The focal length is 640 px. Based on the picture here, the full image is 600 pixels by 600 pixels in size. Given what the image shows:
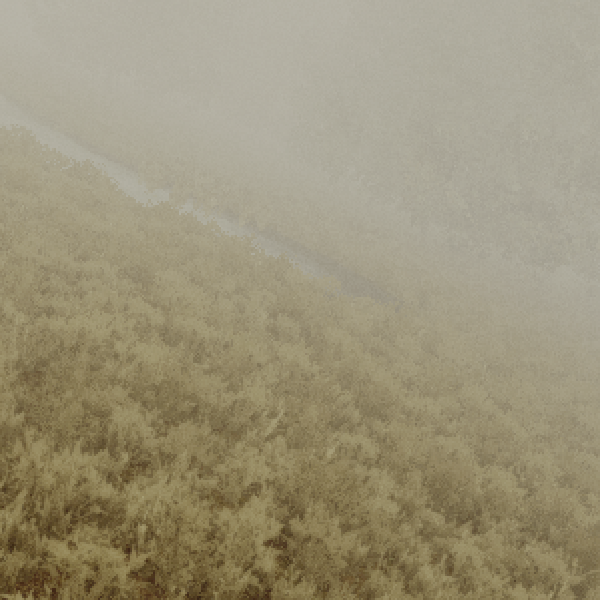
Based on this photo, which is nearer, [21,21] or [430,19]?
[430,19]

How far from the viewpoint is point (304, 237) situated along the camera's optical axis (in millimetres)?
19915

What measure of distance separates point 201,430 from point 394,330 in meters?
7.23

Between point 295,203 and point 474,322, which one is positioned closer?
point 474,322

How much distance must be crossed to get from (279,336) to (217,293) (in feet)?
5.15

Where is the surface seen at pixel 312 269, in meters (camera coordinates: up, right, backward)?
(0.77, 0.27, -17.27)

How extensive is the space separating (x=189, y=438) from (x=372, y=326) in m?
6.99

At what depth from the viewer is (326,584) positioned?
5001 mm

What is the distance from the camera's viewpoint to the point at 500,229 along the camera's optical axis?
100 feet

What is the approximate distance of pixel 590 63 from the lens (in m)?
23.7

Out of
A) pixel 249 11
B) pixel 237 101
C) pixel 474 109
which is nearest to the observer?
pixel 474 109

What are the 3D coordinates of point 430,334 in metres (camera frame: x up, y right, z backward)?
(-0.74, 2.69, -13.75)

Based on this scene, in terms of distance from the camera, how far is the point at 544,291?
3008cm

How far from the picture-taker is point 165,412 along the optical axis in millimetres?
6392

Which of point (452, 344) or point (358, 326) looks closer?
point (358, 326)

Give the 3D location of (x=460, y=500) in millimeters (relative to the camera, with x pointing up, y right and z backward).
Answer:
(-2210, 1732, -7123)

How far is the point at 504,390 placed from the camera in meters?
11.8

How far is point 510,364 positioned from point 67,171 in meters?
10.6

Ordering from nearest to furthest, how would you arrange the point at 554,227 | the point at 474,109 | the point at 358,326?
the point at 358,326
the point at 554,227
the point at 474,109

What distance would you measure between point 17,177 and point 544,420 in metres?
10.2

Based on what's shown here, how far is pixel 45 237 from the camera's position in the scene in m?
9.59

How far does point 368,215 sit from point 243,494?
2669 cm
